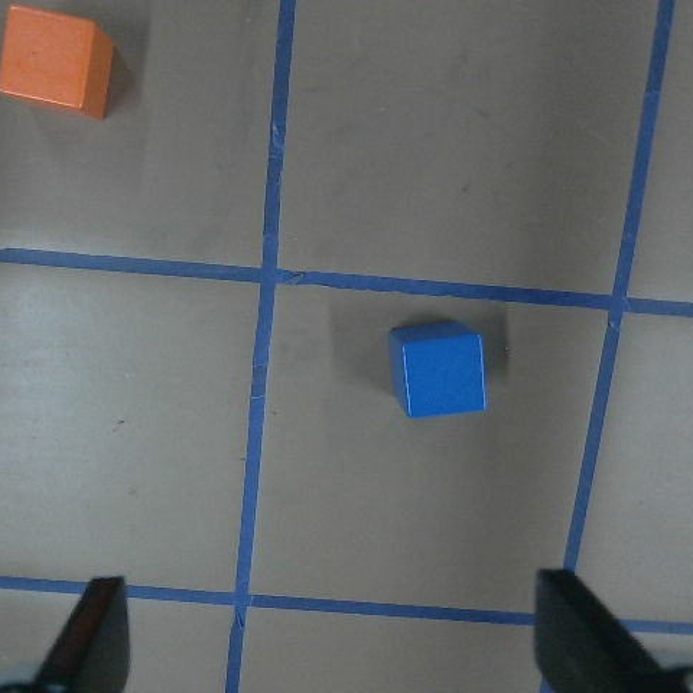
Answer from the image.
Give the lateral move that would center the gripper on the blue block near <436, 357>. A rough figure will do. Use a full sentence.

Seen from the wrist camera, the blue block near <436, 357> is offset from the fingertips by 8 centimetres right.

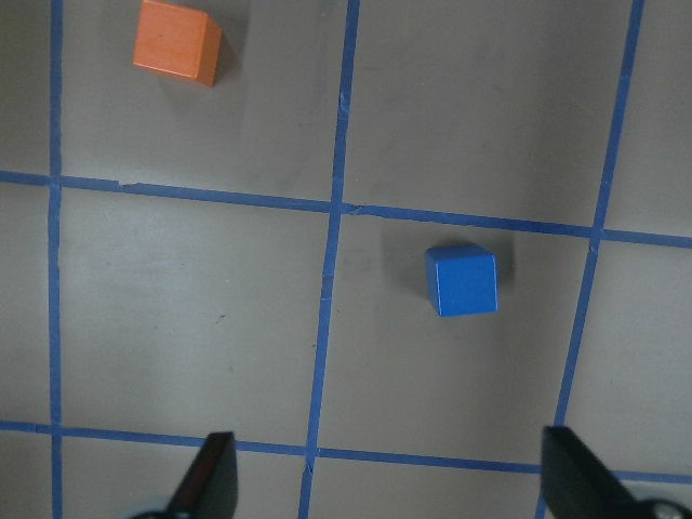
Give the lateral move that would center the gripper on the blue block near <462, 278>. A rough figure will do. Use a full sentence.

Seen from the wrist camera, the blue block near <462, 278> is offset from the fingertips by 8 centimetres right.

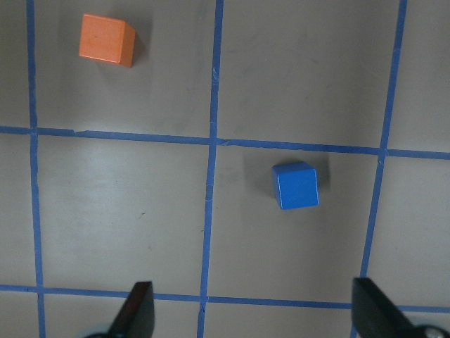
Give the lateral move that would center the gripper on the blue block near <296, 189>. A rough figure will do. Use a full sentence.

Seen from the wrist camera, the blue block near <296, 189> is offset from the fingertips by 8 centimetres right.

